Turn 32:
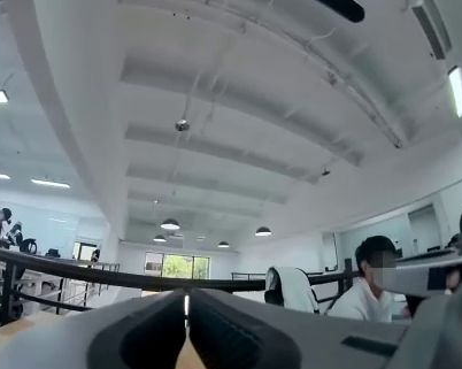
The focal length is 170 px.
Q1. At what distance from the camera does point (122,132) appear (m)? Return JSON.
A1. {"value_m": 3.00}

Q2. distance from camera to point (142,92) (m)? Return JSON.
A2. {"value_m": 2.45}

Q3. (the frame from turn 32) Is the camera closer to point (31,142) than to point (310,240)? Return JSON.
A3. {"value": true}

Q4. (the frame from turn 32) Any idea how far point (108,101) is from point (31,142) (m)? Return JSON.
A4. {"value_m": 2.88}

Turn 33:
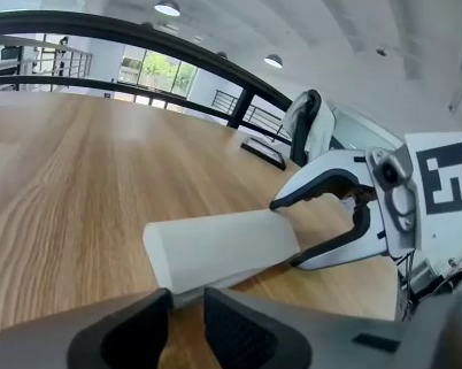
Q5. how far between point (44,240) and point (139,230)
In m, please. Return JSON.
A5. {"value_m": 0.08}

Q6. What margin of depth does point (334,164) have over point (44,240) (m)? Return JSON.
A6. {"value_m": 0.11}

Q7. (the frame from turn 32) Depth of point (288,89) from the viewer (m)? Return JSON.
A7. {"value_m": 2.74}

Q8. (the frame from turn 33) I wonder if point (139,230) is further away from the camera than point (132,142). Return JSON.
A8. {"value": false}

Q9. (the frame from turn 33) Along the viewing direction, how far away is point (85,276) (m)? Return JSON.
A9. {"value_m": 0.08}

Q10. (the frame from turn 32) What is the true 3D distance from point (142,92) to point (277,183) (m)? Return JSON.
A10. {"value_m": 4.29}

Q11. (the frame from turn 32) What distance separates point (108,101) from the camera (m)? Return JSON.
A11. {"value_m": 1.93}

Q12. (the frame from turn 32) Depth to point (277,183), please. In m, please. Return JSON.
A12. {"value_m": 5.37}

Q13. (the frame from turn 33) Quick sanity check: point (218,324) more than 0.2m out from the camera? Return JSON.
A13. {"value": false}

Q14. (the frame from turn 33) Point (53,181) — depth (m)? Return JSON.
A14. {"value_m": 0.11}

